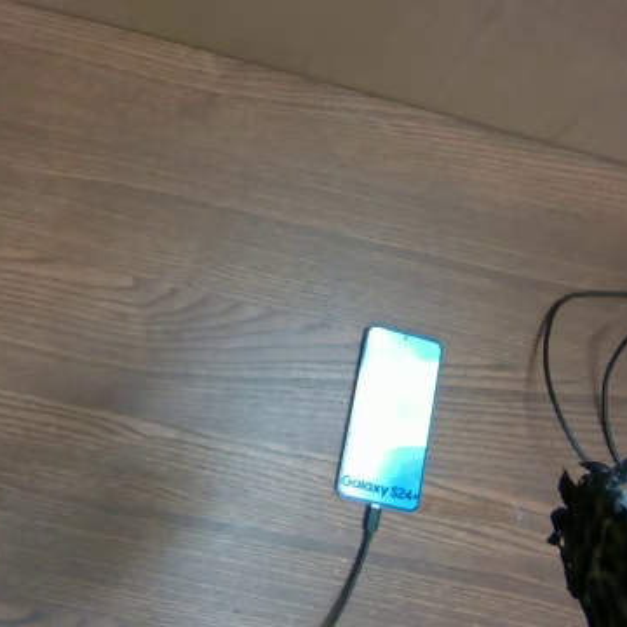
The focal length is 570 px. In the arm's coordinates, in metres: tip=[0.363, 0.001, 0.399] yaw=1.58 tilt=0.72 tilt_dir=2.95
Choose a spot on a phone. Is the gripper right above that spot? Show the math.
Phone: at (384, 462)
Spot straight below the gripper: (174, 468)
Error right in the image ~ 0.184 m
Error up in the image ~ 0.006 m
Image right, in the arm's axes = (cos(yaw), sin(yaw)) = (cos(1.58), sin(1.58)) = (-0.009, 1.000)
Image up, in the arm's axes = (-sin(yaw), cos(yaw)) = (-1.000, -0.009)
Move = error right * image right + error up * image up = 0.184 * (-0.009, 1.000) + 0.006 * (-1.000, -0.009) = (-0.008, 0.184) m
Goal = tip + move = (0.363, 0.001) + (-0.008, 0.184) = (0.355, 0.185) m
Length of the move = sqrt((-0.008)**2 + 0.184**2) = 0.184 m
Lined up (within 0.02 m)? 0.184 >= 0.02, so no
